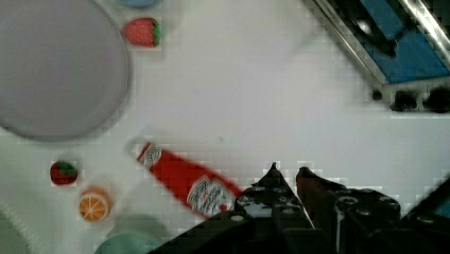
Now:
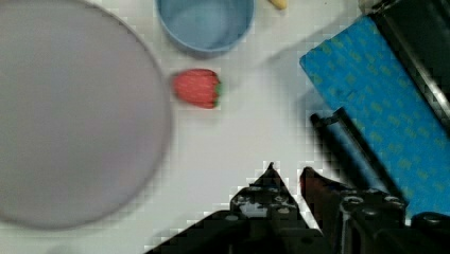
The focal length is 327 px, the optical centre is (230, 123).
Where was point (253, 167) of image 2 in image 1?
hidden
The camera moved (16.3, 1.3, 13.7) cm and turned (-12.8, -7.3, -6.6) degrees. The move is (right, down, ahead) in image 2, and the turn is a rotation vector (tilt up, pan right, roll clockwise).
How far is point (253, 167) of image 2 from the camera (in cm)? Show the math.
Same point in image 1: hidden, so can't triangulate
Estimated depth ≈ 44.9 cm
